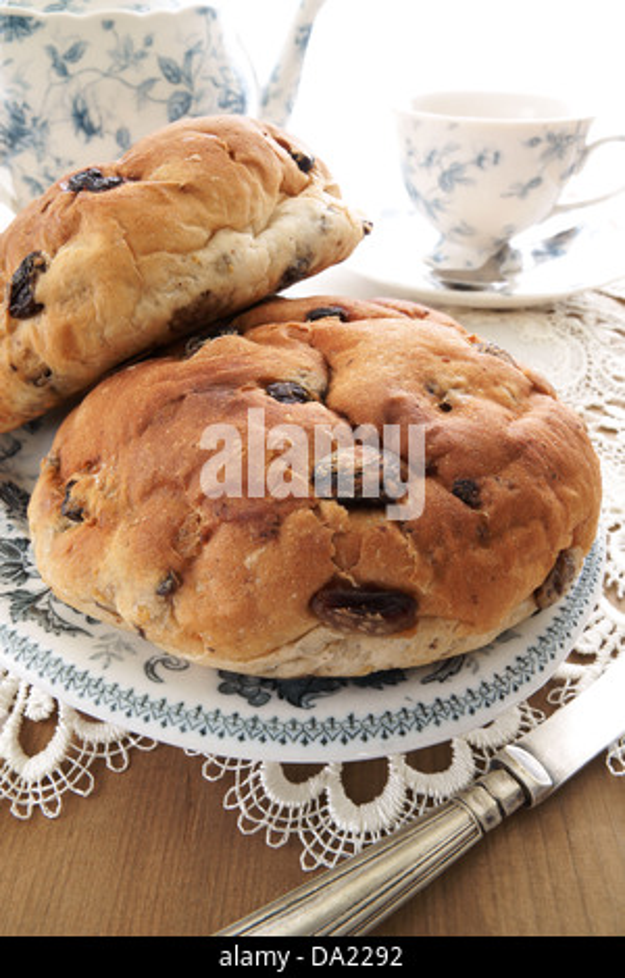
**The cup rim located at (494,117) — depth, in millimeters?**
484

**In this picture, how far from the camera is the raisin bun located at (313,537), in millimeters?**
265

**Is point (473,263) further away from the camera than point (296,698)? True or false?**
True.

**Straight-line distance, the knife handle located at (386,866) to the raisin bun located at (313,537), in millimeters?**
73

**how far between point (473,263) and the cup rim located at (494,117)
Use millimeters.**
60

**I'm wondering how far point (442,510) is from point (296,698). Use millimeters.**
53

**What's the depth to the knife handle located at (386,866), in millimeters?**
262

